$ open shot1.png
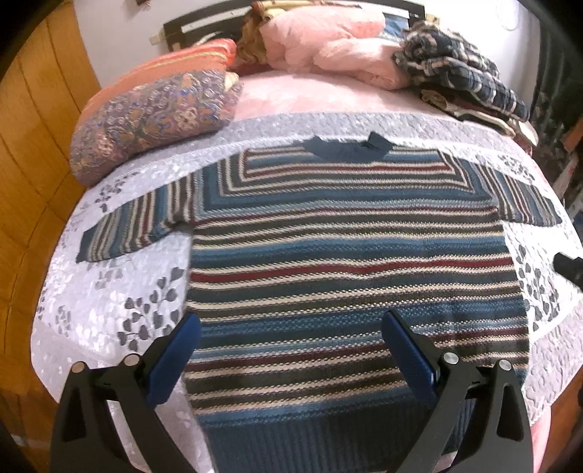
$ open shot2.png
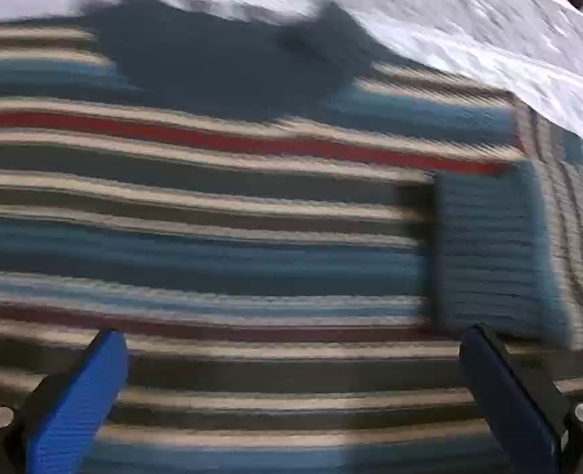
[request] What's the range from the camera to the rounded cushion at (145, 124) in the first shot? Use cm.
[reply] Roughly 42.8 centimetres.
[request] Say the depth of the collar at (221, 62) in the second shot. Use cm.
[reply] Somewhere near 22.5 centimetres.
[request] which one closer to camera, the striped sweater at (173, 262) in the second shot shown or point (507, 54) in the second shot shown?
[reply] Should be the striped sweater at (173, 262) in the second shot shown.
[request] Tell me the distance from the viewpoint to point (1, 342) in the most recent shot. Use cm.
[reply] 15.2 centimetres, roughly.
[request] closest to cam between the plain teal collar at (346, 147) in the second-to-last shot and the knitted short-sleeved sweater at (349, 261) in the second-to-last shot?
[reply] That would be the knitted short-sleeved sweater.
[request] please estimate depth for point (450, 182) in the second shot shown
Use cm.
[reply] Somewhere near 22.5 centimetres.
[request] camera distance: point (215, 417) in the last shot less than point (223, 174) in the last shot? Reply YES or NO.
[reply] YES
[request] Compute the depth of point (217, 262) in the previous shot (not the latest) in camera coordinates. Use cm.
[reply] About 29.6 centimetres from the camera.
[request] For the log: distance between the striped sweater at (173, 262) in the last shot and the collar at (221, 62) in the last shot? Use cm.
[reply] Just about 12.1 centimetres.
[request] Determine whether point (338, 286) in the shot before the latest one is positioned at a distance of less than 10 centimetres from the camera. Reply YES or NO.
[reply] NO
